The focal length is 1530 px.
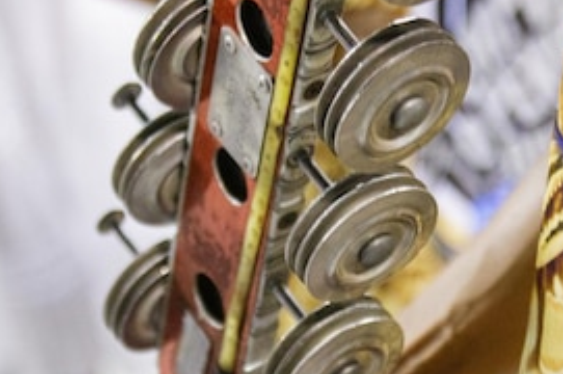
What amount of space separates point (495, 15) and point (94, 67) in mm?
696

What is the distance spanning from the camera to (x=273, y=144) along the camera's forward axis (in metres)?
0.60

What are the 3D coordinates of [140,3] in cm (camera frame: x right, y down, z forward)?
(-15, -19, 162)

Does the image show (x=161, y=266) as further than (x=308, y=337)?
Yes

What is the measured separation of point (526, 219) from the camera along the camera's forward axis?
29.4 inches

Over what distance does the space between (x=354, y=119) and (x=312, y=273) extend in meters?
0.07

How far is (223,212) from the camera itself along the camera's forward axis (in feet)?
2.12

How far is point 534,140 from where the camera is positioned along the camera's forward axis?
1.23 m

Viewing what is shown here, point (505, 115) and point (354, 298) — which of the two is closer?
point (354, 298)

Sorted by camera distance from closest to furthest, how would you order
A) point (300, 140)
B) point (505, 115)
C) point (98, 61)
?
point (300, 140) → point (505, 115) → point (98, 61)

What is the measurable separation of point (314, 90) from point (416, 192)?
54 millimetres

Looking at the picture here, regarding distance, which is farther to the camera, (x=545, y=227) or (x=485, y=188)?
(x=485, y=188)

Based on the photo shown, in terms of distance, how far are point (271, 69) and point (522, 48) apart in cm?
67

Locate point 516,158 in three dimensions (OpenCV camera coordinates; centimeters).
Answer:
(19, -2, 125)

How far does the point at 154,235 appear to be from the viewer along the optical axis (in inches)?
66.8

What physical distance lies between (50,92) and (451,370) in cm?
123

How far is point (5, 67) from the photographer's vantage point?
1.92 metres

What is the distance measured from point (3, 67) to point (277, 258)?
1.35 metres

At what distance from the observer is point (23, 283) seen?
203 centimetres

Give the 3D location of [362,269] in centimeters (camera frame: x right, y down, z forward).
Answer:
(3, 3, 59)

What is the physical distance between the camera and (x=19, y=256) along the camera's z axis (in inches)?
79.7

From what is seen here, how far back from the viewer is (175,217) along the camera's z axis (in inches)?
27.4

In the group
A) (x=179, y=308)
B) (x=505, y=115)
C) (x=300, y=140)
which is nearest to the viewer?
(x=300, y=140)
